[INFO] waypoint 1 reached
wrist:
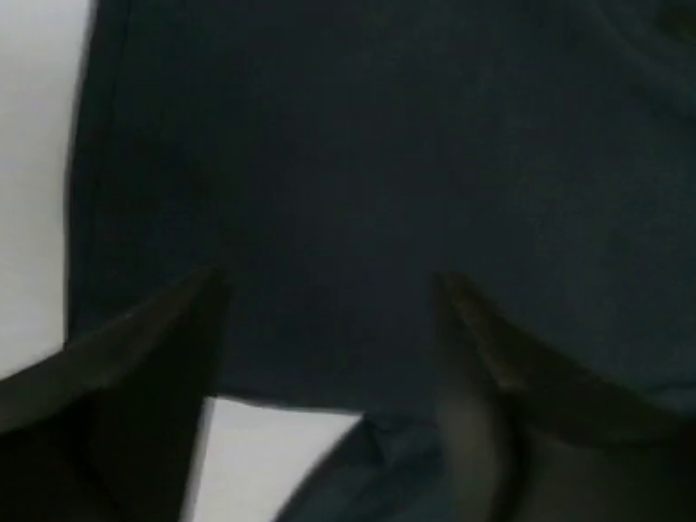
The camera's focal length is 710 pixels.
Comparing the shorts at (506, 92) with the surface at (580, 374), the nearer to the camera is the surface at (580, 374).
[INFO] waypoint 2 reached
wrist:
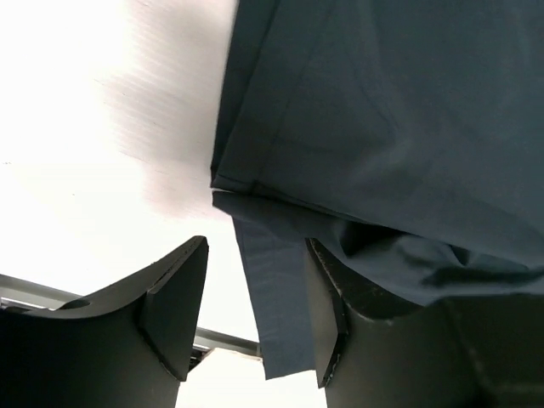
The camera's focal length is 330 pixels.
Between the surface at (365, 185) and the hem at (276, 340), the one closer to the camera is the surface at (365, 185).
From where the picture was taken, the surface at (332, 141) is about 17 cm away.
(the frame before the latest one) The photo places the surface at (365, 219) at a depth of 33 cm.
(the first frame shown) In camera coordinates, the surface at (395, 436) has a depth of 39 cm.
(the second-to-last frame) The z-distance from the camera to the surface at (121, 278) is 33 cm.
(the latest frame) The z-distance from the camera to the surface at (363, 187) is 19 cm.
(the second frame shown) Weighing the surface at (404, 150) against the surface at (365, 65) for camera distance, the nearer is the surface at (365, 65).
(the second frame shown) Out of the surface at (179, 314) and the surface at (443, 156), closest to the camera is the surface at (179, 314).
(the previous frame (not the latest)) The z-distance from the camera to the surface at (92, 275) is 32 cm.
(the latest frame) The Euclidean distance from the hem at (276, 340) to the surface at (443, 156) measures 23 cm.
